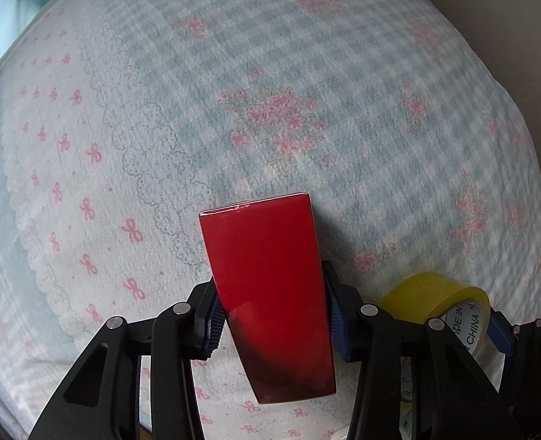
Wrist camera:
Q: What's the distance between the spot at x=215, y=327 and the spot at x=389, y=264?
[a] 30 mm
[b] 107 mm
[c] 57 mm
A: b
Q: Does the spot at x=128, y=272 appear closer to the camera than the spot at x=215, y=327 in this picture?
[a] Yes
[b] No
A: b
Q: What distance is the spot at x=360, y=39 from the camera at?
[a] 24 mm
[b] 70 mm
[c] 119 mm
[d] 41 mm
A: c
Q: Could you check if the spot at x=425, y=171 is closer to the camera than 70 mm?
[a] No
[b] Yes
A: a
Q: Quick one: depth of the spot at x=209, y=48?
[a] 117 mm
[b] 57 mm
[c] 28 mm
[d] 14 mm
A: a
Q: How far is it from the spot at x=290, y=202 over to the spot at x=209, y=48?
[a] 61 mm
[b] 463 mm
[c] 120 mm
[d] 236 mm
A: c
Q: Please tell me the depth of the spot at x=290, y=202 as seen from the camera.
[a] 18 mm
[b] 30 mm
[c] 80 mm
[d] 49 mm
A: c
